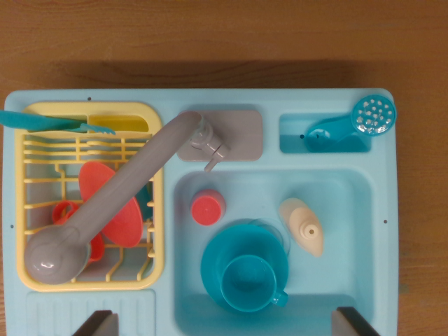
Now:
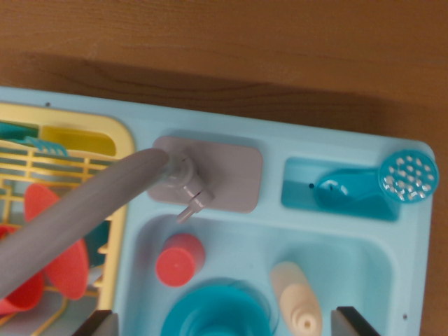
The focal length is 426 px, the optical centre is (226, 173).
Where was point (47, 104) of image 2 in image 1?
[89, 98]
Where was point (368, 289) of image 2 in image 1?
[356, 210]
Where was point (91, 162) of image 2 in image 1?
[126, 141]
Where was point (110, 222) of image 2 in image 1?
[152, 182]
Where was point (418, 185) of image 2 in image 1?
[381, 120]
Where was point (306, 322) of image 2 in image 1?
[311, 230]
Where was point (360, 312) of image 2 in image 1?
[352, 227]
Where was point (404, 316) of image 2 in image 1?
[385, 221]
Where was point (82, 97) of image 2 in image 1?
[115, 90]
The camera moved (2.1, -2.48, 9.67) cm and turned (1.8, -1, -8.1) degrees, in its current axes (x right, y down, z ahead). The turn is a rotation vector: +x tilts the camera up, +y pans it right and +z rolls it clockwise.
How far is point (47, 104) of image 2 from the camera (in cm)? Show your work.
In image 1: (89, 98)
Lens distortion: small
Without the rotation = (89, 98) rotated by (-1.8, 1, 8.1) degrees = (109, 94)
Shift in x = 109 − 47 = 62 px
Pixels from centre = 109 − 226 = -117 px
Depth = (focal length × move right − pixels from centre × move ahead) / shift = (426 × 2.1 − (-117) × 9.67) / 62 = (894.6 − (-1131.39)) / 62 = 2025.99 / 62 = 32.7 cm
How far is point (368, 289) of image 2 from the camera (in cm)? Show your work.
In image 1: (356, 210)
Lens distortion: small
Without the rotation = (356, 210) rotated by (-1.8, 1, 8.1) degrees = (357, 242)
Shift in y = 242 − 289 = -47 px
Pixels from centre = 242 − 173 = 69 px
Depth = (focal length × move down − pixels from centre × move ahead) / shift = (426 × (-2.48) − 69 × 9.67) / (-47) = (-1056.48 − 667.23) / (-47) = -1723.71 / (-47) = 36.7 cm
